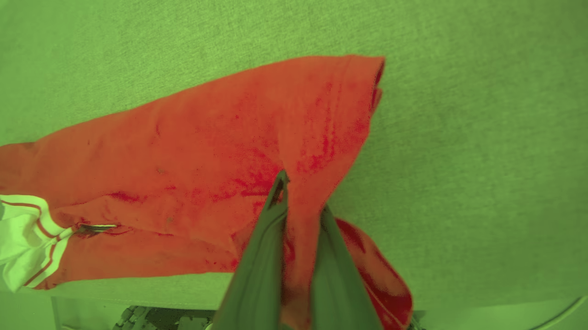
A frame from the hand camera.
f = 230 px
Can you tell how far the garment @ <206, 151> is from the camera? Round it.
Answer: The camera is 16cm from the garment @ <206, 151>.
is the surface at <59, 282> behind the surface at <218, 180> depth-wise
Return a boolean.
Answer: true
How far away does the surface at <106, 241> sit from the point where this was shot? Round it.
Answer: Approximately 20cm.
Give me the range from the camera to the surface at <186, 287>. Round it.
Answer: 20cm.
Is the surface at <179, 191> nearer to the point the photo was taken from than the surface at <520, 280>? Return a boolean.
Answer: false
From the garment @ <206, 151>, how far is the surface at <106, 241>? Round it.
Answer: I get 14cm.
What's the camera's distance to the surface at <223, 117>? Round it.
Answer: I'd estimate 15cm.
